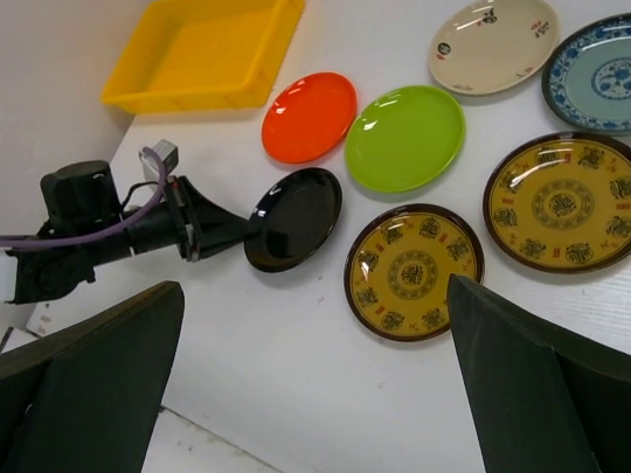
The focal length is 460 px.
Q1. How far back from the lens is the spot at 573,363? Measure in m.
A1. 0.076

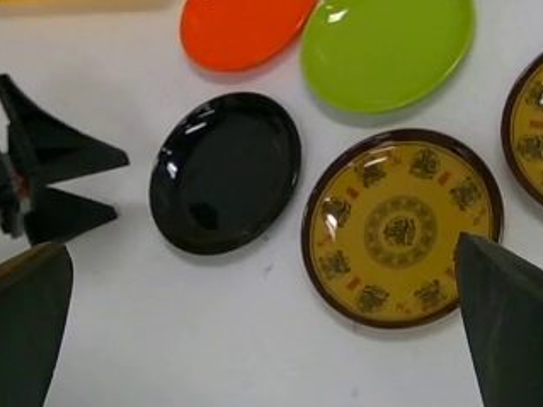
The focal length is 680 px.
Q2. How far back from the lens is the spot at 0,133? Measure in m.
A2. 0.564

